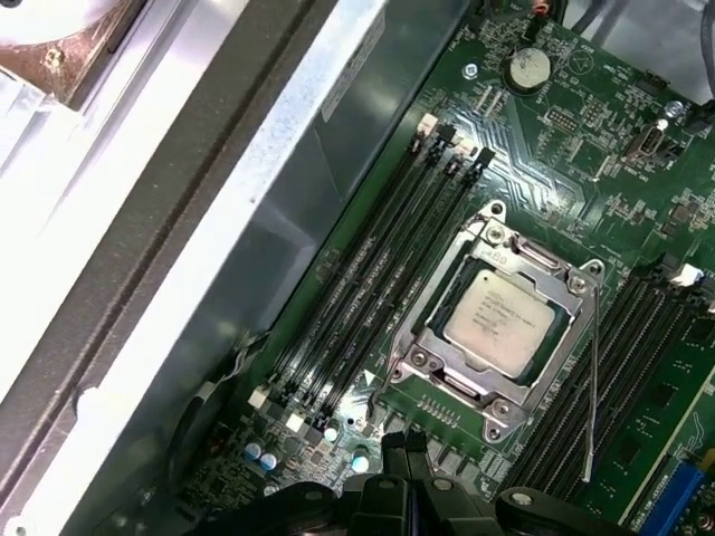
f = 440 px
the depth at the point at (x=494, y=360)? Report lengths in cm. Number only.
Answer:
20.7
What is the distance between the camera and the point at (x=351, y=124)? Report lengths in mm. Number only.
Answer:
144
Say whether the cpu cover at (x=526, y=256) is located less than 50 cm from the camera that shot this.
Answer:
yes
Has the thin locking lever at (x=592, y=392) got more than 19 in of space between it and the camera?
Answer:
no
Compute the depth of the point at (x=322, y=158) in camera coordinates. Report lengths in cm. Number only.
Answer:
13.4
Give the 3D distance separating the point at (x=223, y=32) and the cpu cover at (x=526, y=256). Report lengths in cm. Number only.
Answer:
20.2
